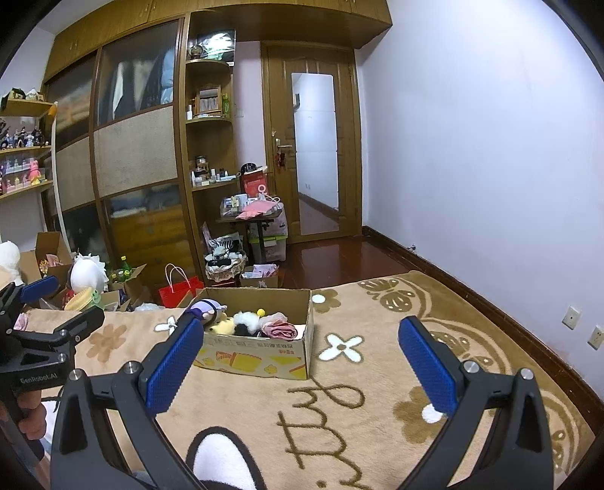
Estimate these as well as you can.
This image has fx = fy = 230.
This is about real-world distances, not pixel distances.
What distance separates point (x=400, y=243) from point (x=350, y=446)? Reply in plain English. The straight-line distance between point (x=400, y=243) and point (x=350, y=446) is 5.9 feet.
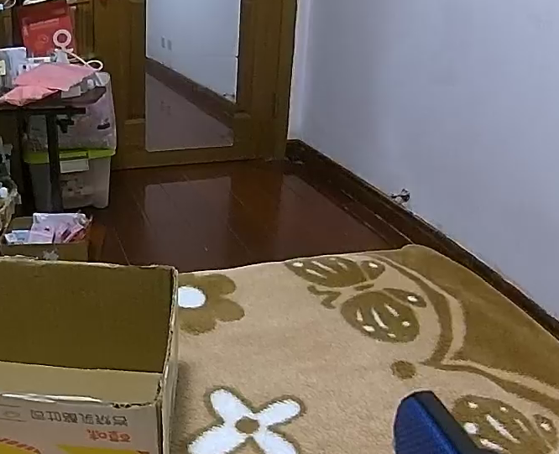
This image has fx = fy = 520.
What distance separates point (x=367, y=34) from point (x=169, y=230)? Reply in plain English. The straight-line distance between point (x=367, y=34) and point (x=169, y=230) is 3.3 feet.
